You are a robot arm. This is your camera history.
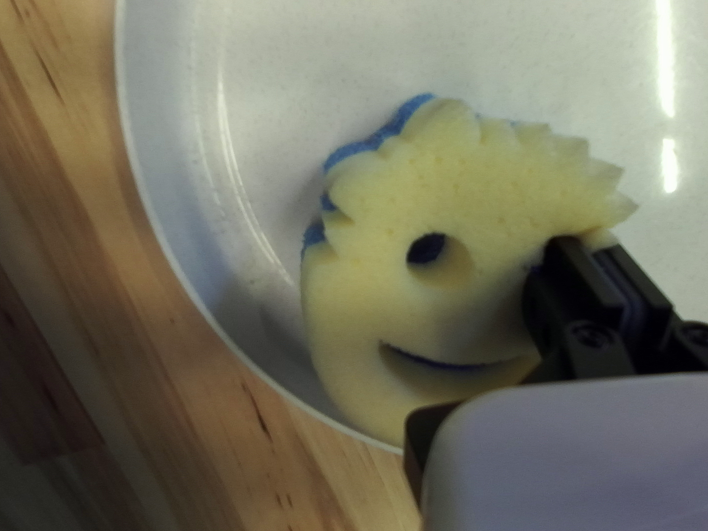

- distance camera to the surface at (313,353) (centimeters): 15.8
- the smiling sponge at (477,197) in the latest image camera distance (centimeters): 13.8
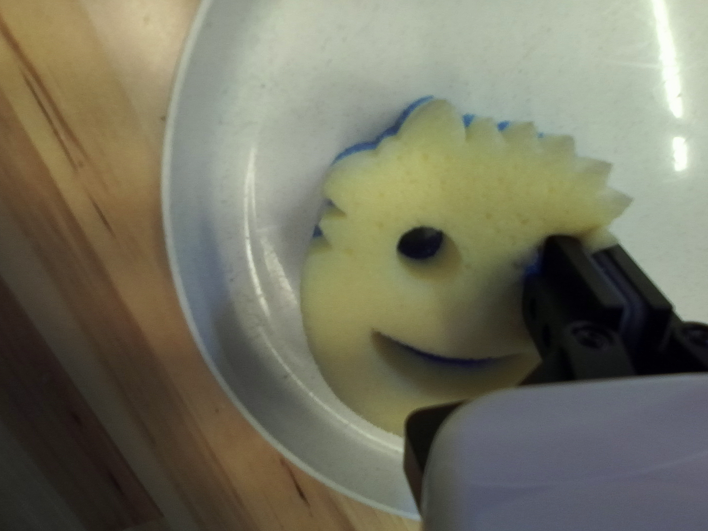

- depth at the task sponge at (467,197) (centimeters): 14.2
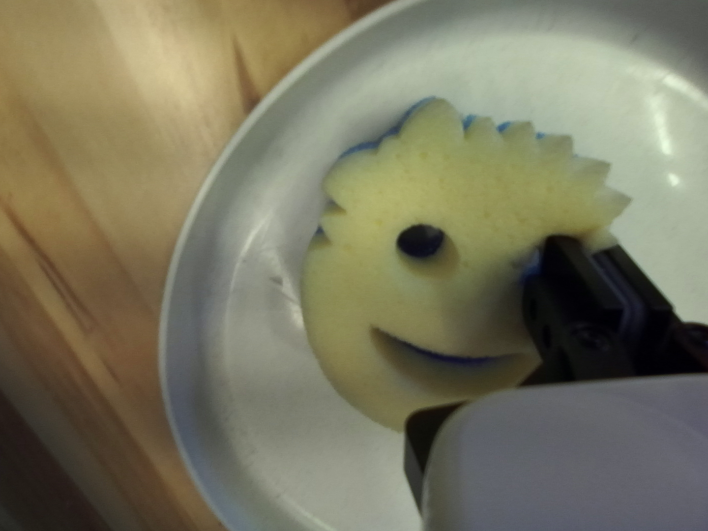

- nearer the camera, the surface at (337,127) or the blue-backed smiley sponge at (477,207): blue-backed smiley sponge at (477,207)
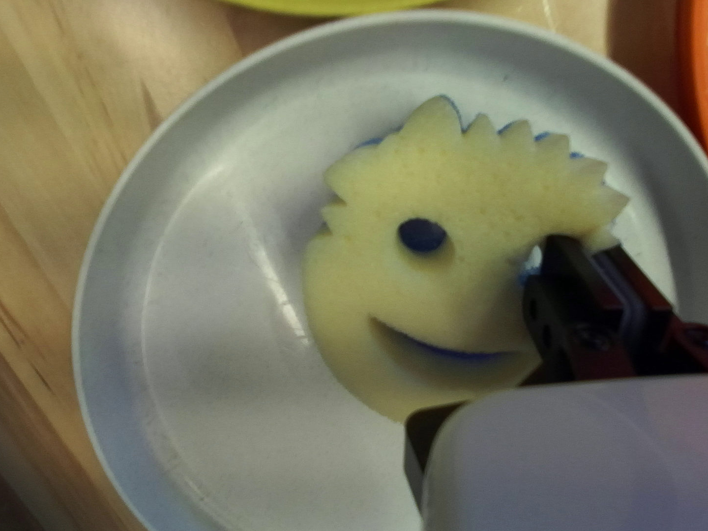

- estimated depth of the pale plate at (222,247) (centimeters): 20.2
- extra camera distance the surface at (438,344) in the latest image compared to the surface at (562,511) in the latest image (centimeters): 10.2
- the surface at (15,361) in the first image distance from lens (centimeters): 19.2
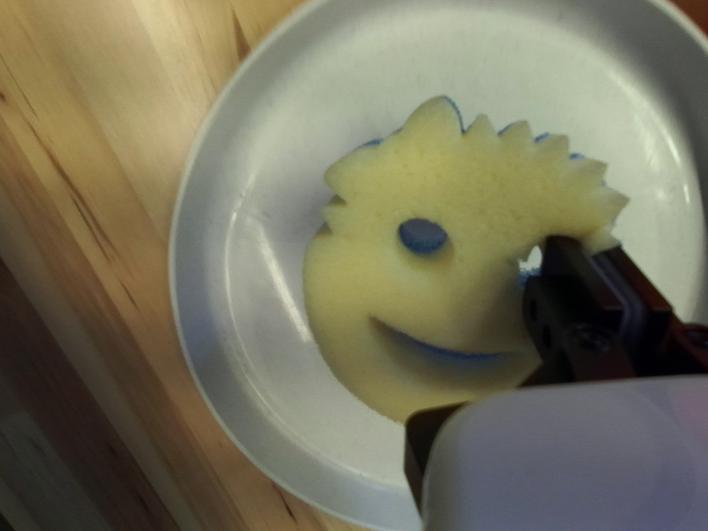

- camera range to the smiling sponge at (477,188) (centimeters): 14.2
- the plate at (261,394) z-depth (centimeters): 25.4
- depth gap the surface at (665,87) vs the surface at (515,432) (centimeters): 13.6
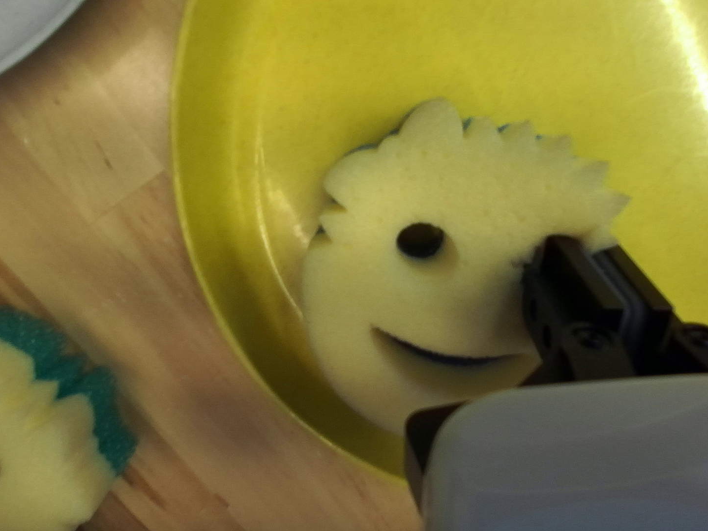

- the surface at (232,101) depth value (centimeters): 17.1
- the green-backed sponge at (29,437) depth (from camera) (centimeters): 17.2
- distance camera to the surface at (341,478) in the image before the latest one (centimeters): 26.6
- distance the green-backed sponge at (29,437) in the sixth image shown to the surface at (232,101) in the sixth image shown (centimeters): 12.8
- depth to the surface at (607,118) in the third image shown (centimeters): 17.5
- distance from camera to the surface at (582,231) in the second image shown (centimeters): 14.2
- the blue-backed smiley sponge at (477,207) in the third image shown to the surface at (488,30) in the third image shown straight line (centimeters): 5.9
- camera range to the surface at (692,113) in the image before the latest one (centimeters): 20.8
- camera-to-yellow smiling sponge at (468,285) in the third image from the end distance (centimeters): 15.4
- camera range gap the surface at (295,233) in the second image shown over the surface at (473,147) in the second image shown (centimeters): 4.5
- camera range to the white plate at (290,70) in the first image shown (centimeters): 15.9
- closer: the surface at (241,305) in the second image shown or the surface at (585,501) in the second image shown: surface at (585,501) in the second image shown
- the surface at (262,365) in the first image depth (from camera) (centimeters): 16.8
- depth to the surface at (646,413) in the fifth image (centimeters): 7.2
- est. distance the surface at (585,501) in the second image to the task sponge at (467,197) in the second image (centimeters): 9.3
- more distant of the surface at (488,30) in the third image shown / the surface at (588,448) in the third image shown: surface at (488,30) in the third image shown
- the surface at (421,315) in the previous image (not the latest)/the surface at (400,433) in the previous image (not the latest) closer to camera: surface at (421,315) in the previous image (not the latest)
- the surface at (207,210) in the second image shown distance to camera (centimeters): 17.1
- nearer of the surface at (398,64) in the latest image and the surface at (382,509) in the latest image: surface at (398,64) in the latest image
